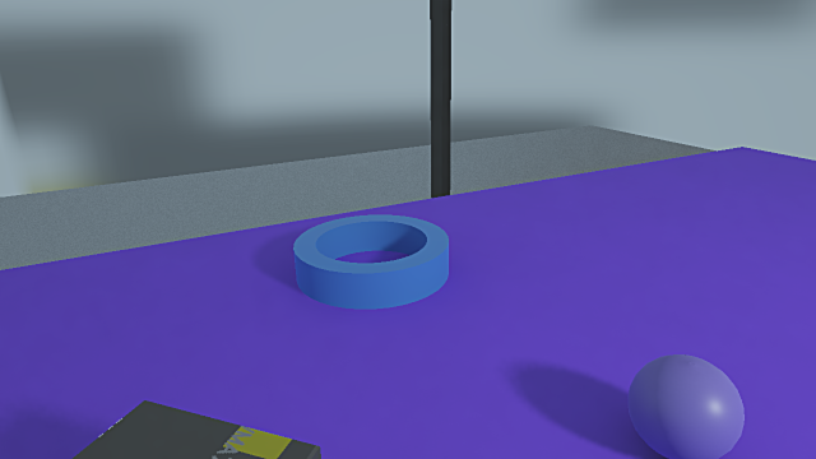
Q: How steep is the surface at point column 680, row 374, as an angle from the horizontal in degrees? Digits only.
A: 21
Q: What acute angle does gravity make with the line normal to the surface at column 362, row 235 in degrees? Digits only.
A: 90
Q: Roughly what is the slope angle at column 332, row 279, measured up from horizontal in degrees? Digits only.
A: 90
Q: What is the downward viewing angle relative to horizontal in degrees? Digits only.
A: 21
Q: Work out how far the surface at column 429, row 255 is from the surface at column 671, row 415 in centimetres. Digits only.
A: 17
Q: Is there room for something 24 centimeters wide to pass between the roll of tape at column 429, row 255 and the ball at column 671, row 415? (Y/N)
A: N
